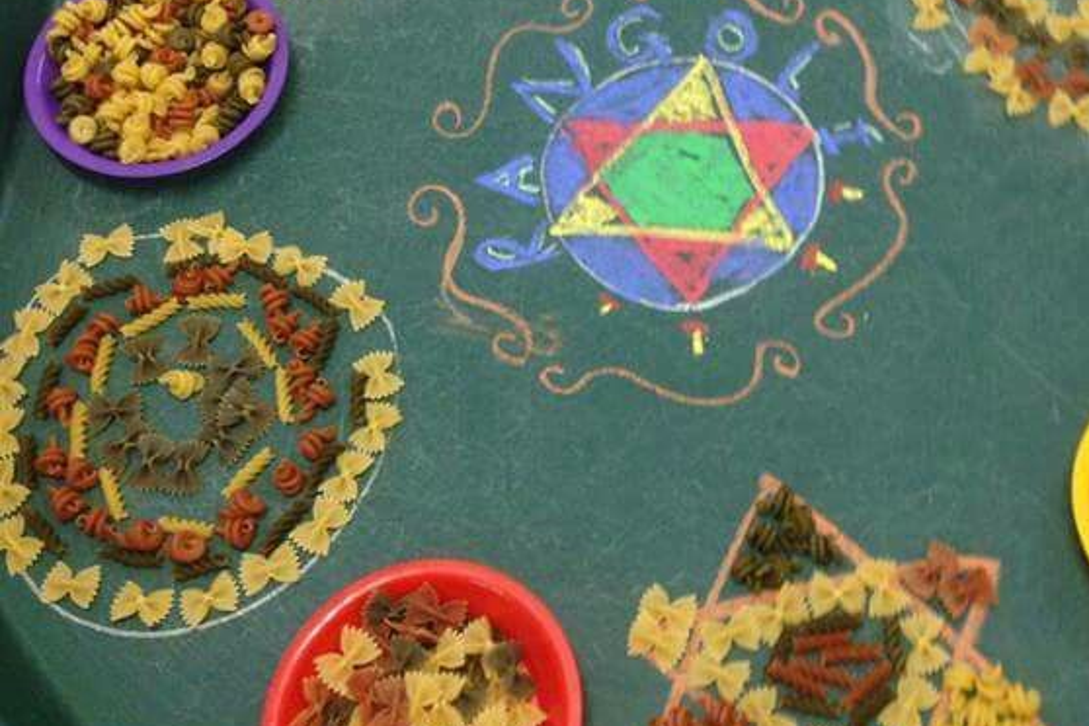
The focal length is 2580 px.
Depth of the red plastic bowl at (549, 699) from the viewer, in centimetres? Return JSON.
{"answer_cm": 143.3}
